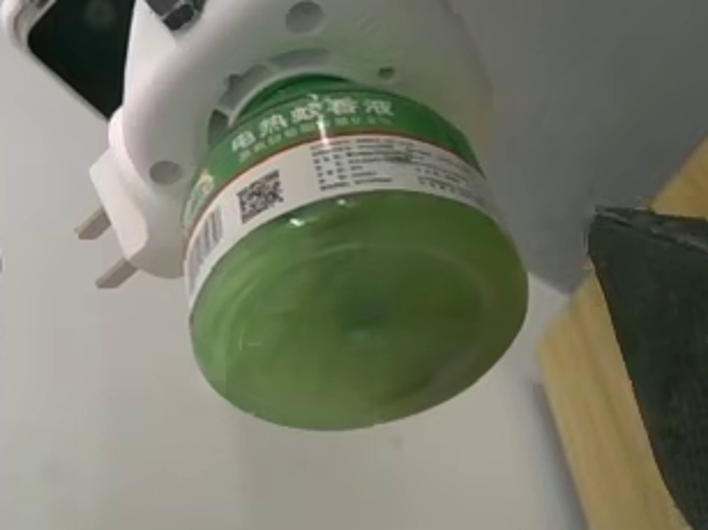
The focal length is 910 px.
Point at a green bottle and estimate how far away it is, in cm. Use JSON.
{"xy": [356, 277], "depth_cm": 10.7}
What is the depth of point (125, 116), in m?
0.144
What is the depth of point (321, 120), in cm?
11.8
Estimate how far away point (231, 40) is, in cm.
13.3
